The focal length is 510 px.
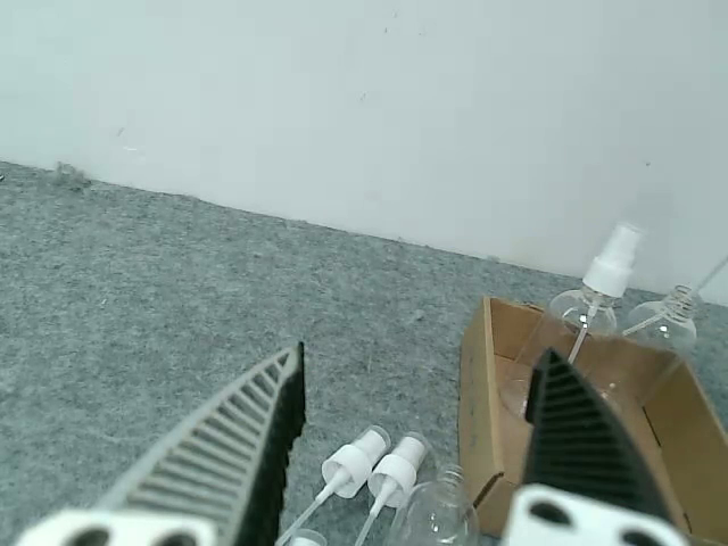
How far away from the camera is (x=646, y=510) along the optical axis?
0.077 meters

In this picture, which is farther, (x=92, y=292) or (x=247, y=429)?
(x=92, y=292)

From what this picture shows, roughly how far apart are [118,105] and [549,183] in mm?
485

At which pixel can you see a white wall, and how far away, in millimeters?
(364, 102), 544 millimeters

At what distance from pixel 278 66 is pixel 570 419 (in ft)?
1.659

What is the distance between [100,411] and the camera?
350mm

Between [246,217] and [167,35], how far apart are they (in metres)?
0.196

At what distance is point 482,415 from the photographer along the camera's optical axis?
35.6cm

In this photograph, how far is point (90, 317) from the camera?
415 mm

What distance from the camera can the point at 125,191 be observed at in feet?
1.869

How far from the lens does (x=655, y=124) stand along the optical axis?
0.538 metres

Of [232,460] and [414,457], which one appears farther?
[414,457]

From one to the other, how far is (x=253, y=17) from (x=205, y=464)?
1.657 feet

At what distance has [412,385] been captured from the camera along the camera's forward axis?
17.19 inches

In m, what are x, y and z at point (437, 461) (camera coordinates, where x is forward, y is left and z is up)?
(0.375, -0.055, -0.135)

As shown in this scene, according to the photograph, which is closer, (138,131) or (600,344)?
(600,344)

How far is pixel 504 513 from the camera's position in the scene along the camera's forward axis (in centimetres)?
32.0

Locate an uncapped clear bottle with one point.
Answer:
(669, 324)

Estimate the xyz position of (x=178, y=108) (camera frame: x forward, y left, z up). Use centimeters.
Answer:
(55.8, 19.9, 18.0)
